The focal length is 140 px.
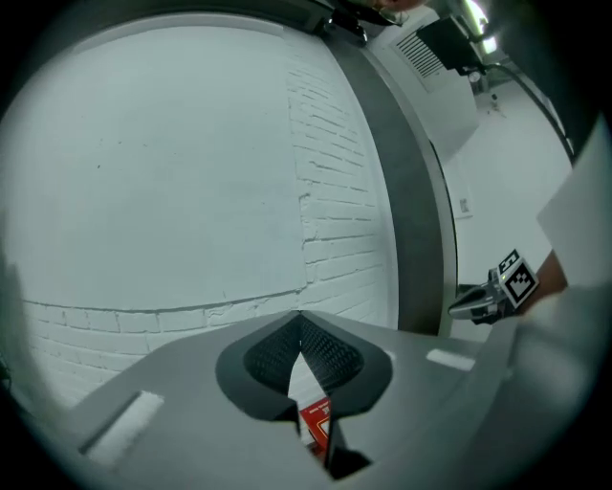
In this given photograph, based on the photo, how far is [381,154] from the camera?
583 mm

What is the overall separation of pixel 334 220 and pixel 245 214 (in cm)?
27.3

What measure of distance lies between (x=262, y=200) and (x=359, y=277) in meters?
0.411

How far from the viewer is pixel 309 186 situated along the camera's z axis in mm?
425

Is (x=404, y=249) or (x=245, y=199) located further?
(x=404, y=249)

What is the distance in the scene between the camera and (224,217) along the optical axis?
0.304 metres

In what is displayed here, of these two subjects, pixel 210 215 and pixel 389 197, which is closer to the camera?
pixel 210 215

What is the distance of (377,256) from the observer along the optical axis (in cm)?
55.7

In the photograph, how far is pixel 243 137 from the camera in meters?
0.331

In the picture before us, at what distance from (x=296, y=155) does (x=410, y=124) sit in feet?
1.744

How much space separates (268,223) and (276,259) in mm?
94

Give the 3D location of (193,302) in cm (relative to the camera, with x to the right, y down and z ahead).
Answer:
(-24.0, 13.1, 25.8)

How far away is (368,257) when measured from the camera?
1.738 ft

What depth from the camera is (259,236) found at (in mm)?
340

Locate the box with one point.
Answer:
(316, 421)

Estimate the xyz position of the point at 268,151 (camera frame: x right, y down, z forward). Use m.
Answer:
(-0.100, -0.260, 0.364)

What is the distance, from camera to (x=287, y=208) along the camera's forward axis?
15.01 inches

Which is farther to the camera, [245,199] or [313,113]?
[313,113]
